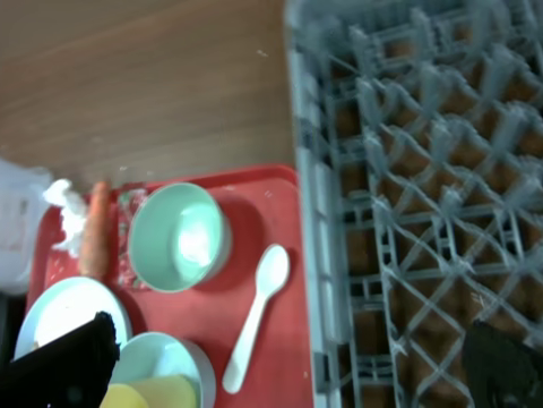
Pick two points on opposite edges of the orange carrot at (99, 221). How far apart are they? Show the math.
Actual span: about 12.0 cm
Opposite edges: (91, 277), (105, 181)
Span in pixels = sqrt((105 - 91)^2 + (277 - 181)^2) = 97 px
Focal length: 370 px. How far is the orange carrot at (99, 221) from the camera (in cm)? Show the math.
Depth = focal length * actual span / span in pixels = 370 * 12.0 / 97 = 45.8 cm
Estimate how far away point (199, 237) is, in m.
0.43
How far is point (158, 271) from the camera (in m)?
0.41
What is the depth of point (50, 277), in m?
0.50
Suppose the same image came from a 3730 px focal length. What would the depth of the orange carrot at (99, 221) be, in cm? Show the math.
Depth = focal length * actual span / span in pixels = 3730 * 12.0 / 97 = 461.4 cm
